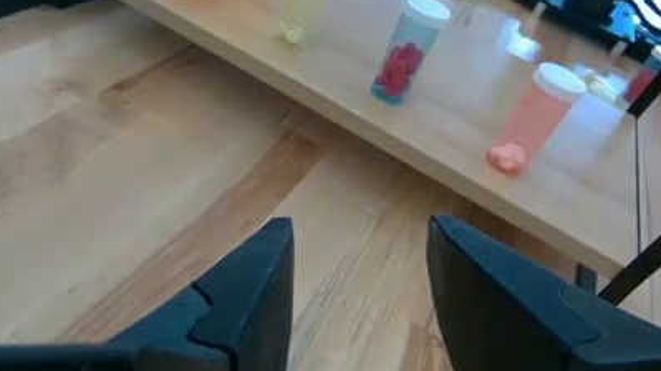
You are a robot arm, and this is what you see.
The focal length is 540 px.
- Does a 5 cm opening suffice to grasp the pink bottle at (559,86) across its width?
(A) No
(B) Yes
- (B) Yes
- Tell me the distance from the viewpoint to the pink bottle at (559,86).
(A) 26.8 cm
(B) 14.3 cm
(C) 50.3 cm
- (A) 26.8 cm
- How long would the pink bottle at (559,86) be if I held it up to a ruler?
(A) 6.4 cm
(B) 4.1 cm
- (A) 6.4 cm
